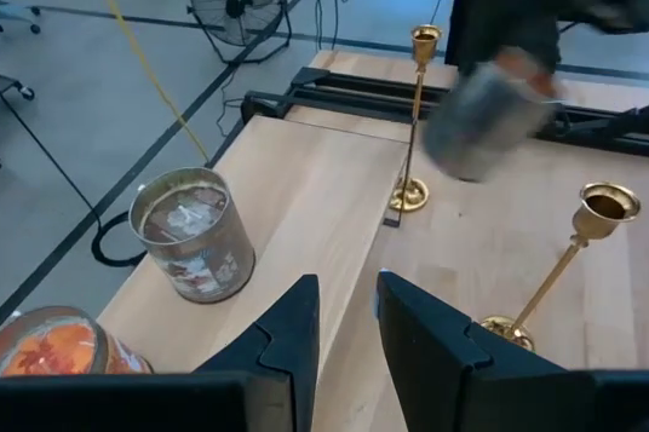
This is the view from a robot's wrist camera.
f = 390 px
- If you traced a finger across the picture starting from its right side, would it hit the gold cup at (609, 208) after the orange-filled jar at (52, 341)?
[a] yes [b] no
- [b] no
- To check whether a tray fits between them, you run a ruler from the gold cup at (609, 208) toward the orange-filled jar at (52, 341). Which way in the picture does it point, right or left?
[a] right [b] left
- [b] left
